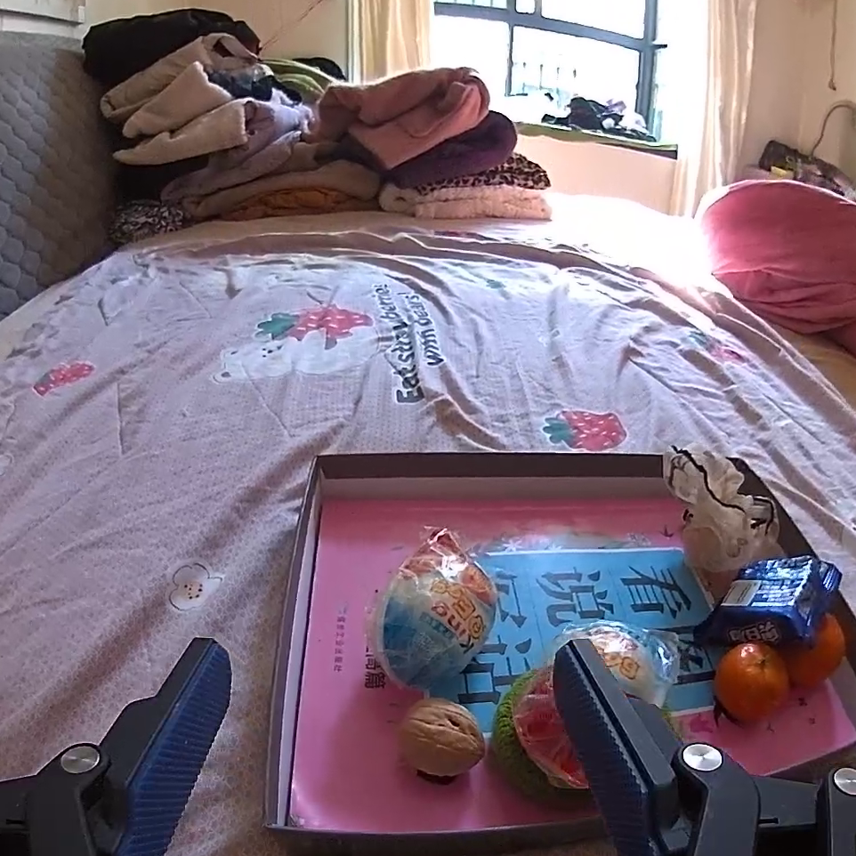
Operator: Down or up in the picture: which way must the crumpled white cloth located at (718, 507) go to end up at the shallow box tray located at (288, 685)?
Robot: Down
Operator: quick one: does the shallow box tray located at (288, 685) move right or left to get to the blue wrapped toy egg?
Robot: Right
Operator: Versus the blue wrapped toy egg, is the crumpled white cloth located at (718, 507) further right or further left in the image?
Robot: Right
